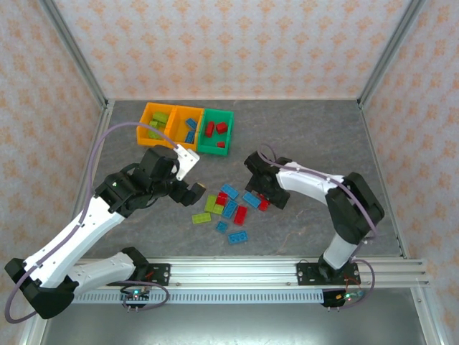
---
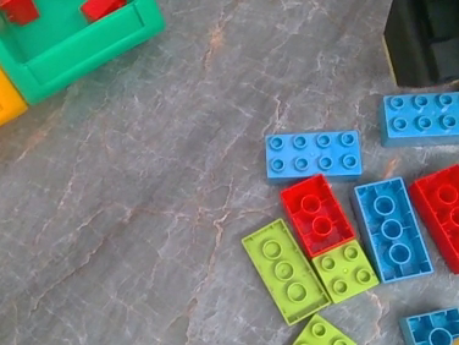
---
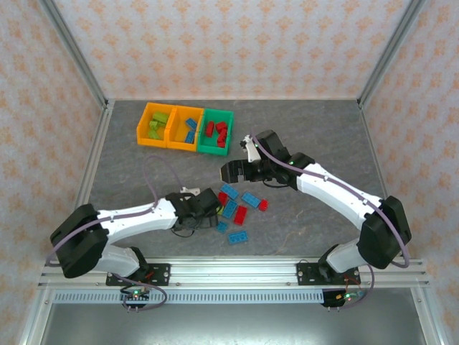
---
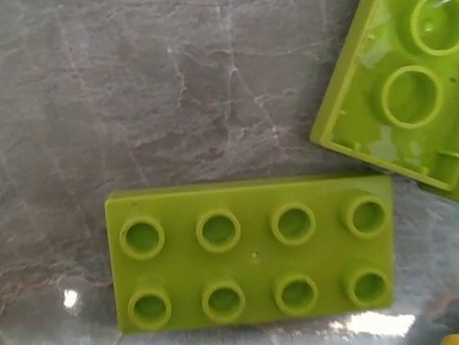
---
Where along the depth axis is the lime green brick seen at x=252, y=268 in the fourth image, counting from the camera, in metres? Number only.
0.105
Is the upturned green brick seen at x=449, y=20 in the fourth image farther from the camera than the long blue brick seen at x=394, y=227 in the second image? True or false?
False
